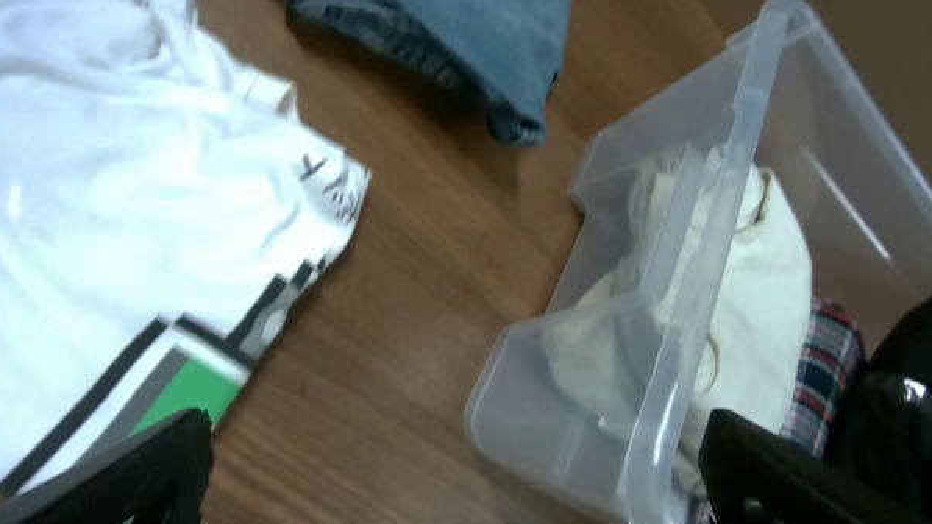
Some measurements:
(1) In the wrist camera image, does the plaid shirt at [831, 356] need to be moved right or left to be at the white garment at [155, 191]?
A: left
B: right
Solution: A: left
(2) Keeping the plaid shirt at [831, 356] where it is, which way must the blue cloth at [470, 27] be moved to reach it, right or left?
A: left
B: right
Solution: B: right
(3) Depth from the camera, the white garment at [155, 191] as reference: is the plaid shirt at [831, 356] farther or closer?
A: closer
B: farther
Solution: B: farther
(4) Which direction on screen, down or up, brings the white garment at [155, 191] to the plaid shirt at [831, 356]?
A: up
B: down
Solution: B: down
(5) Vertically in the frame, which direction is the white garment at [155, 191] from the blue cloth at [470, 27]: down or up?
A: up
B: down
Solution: B: down
